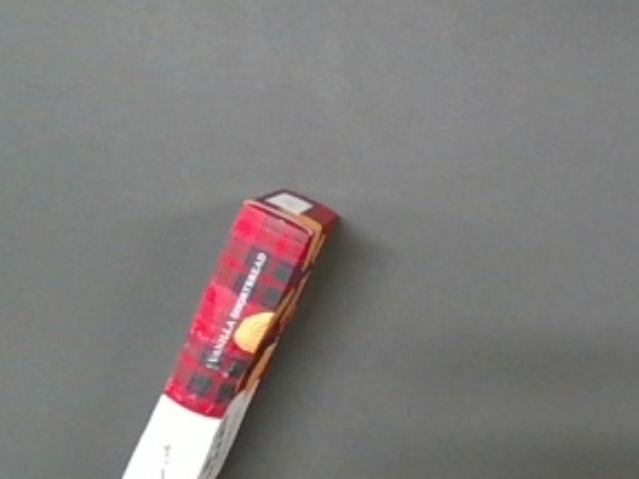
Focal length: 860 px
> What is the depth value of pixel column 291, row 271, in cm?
48.5 cm
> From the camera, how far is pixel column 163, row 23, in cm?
56.1 cm
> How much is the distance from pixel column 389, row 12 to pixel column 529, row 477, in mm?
319 mm
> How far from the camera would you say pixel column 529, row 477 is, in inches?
22.3 in
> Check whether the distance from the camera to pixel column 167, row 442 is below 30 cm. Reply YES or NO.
NO
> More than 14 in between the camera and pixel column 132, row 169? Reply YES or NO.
YES
